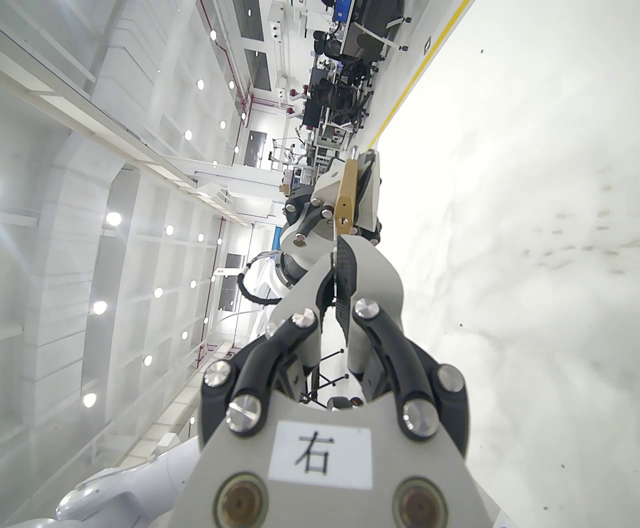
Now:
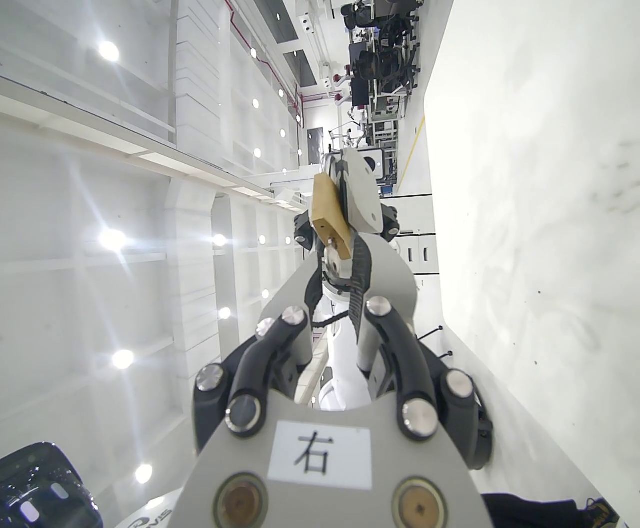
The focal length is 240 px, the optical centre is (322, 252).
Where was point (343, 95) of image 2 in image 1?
[295, 111]
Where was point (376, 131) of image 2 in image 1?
[318, 154]
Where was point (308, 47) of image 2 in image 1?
[271, 53]
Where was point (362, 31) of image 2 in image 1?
[326, 60]
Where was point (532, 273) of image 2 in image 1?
[455, 306]
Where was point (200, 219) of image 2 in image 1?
[95, 189]
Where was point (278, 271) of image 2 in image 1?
[180, 269]
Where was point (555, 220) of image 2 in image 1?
[485, 263]
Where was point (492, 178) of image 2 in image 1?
[430, 220]
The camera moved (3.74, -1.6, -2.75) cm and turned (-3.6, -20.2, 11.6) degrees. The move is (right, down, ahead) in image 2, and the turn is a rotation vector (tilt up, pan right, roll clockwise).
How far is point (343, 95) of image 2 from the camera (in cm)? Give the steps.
Same point in image 1: (295, 111)
Lens distortion: small
Without the rotation = (295, 111) rotated by (3.6, 20.2, -11.6) degrees = (350, 90)
Parallax in x = 350 - 343 = 7 px, too small to triangulate
Depth ≈ 569.6 cm
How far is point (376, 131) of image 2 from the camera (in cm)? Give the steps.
Same point in image 1: (318, 154)
Lens distortion: small
Without the rotation = (318, 154) rotated by (3.6, 20.2, -11.6) degrees = (383, 125)
Parallax in x = 383 - 376 = 7 px, too small to triangulate
Depth ≈ 553.9 cm
